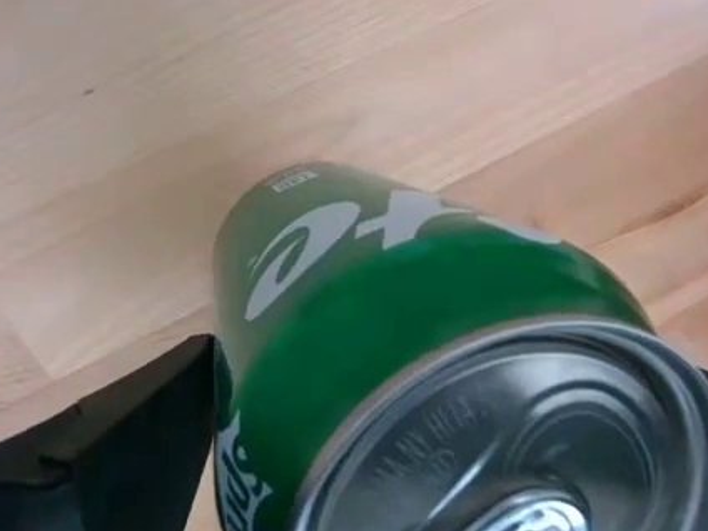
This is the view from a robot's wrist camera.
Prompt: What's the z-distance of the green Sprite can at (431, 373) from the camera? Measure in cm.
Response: 6.3 centimeters.

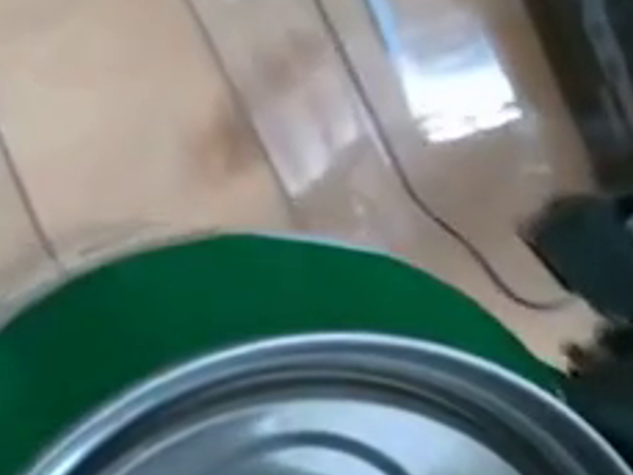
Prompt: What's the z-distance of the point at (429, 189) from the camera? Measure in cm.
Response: 45.6 centimeters.

